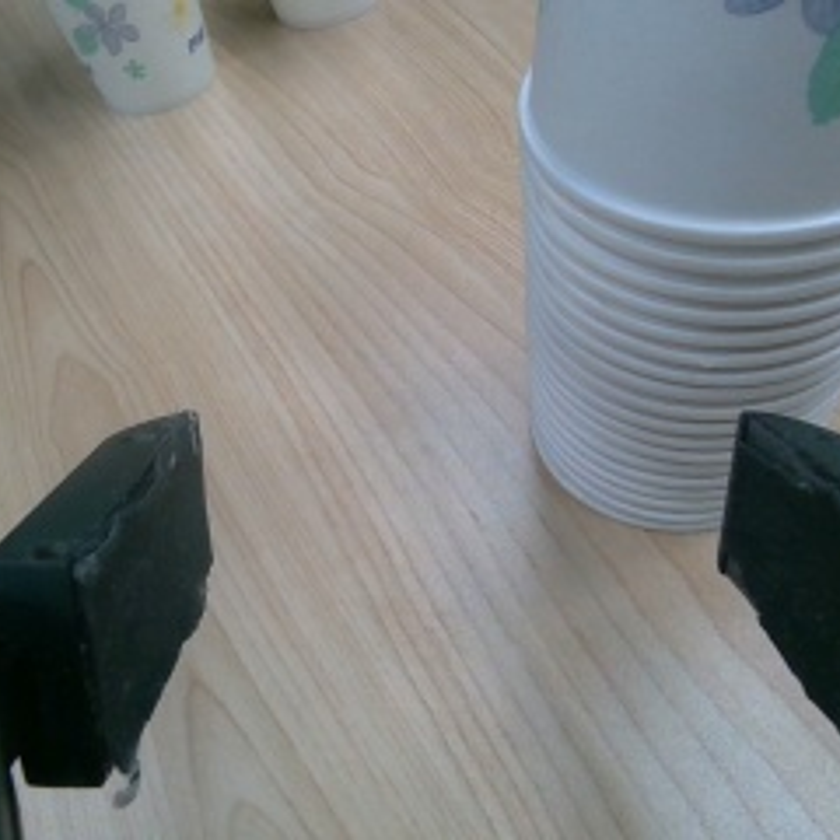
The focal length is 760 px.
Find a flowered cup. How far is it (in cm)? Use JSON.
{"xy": [141, 40], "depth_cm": 31.0}
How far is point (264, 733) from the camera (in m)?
0.173
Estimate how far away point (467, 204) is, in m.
0.268
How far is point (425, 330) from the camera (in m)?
0.237
